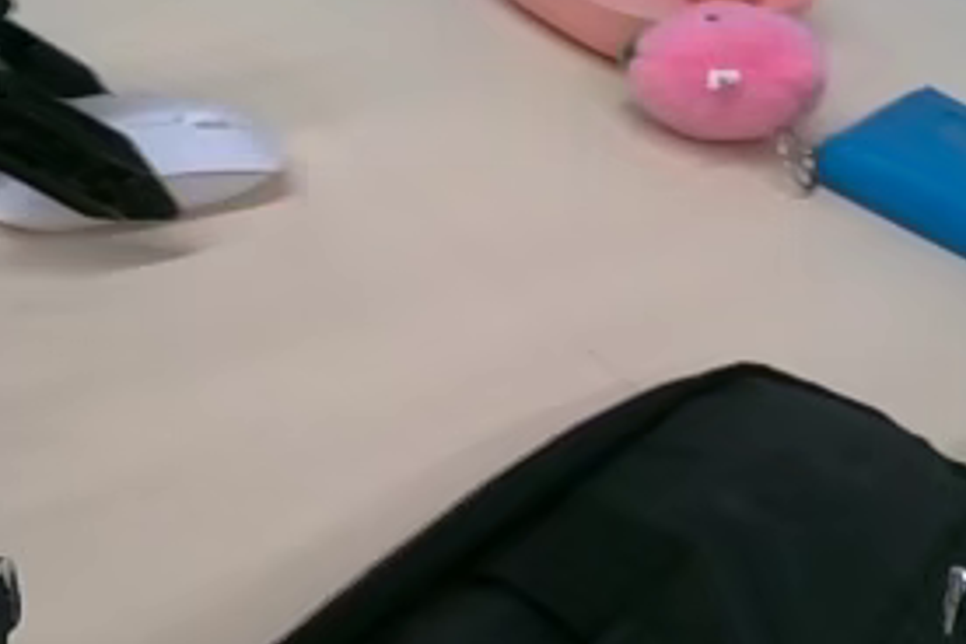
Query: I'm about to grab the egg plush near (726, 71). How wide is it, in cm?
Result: Approximately 5.3 centimeters.
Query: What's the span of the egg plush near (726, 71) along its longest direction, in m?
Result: It comes to about 0.075 meters.
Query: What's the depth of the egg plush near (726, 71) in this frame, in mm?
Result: 528 millimeters, roughly.
